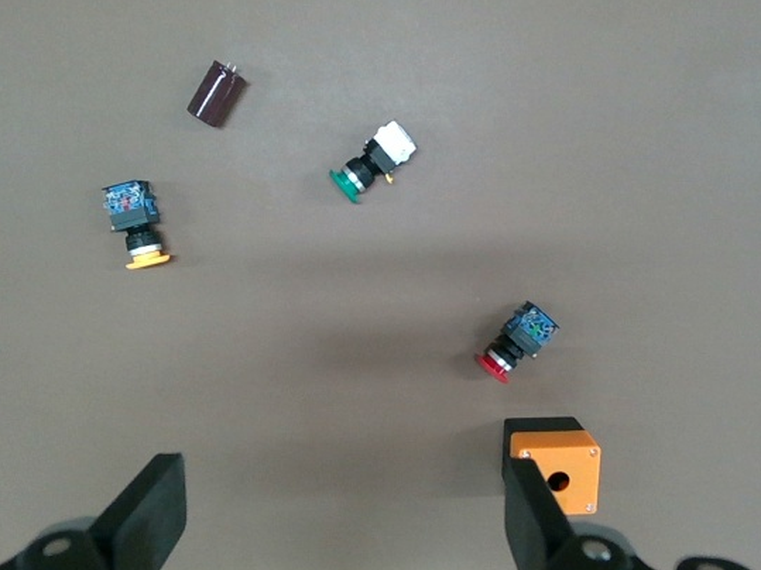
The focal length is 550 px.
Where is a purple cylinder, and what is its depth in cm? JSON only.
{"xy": [218, 92], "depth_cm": 47.6}
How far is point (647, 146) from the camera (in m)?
0.52
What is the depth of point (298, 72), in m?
0.50
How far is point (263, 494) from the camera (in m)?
0.58
